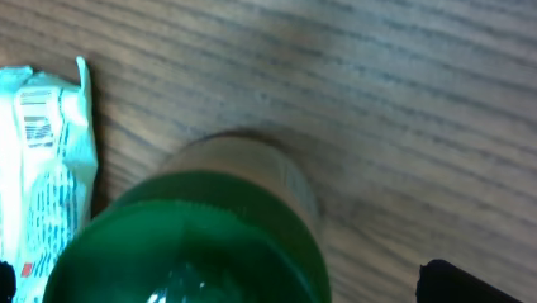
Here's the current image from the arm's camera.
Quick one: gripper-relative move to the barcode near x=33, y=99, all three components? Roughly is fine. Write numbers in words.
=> Seven centimetres left / two centimetres up / seven centimetres forward.
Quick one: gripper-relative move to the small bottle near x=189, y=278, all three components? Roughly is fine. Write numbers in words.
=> One centimetre left / one centimetre up / one centimetre back.
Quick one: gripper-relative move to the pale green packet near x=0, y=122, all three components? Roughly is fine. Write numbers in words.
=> Nine centimetres left / one centimetre up / seven centimetres forward.
